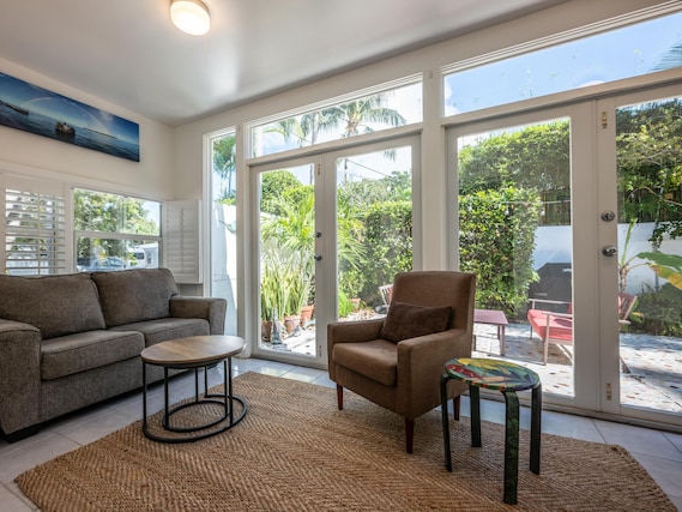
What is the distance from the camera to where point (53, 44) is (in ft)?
7.68

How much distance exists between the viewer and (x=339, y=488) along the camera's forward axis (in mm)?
1431

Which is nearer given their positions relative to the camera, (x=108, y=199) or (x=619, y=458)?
(x=619, y=458)

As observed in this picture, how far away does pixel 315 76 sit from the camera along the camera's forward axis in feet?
9.49

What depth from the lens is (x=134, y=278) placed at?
2.95 meters

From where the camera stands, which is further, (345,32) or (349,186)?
(349,186)

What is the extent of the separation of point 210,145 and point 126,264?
1.60m

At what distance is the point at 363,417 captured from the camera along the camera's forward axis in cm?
205

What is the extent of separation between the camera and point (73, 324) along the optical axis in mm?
2365

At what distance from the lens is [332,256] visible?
2.97m

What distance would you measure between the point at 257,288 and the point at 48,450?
1951 mm

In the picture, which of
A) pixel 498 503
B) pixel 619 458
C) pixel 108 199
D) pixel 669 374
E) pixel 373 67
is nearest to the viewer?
pixel 498 503

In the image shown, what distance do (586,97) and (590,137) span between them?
0.25m

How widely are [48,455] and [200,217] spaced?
2453 mm

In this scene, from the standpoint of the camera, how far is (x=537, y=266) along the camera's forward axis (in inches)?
90.4

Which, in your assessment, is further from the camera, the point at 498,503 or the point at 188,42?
the point at 188,42

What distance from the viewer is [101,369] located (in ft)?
6.94

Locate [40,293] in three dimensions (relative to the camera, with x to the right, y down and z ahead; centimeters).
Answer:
(-218, 27, 228)

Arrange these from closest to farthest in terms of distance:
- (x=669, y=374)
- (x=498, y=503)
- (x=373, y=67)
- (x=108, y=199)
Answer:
(x=498, y=503) < (x=669, y=374) < (x=373, y=67) < (x=108, y=199)

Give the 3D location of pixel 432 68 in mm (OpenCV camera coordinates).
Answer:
(684, -1418, 2523)

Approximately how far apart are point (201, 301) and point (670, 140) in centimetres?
354

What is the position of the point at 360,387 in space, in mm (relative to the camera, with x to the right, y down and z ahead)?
(108, 772, 1929)

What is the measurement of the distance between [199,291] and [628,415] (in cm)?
373
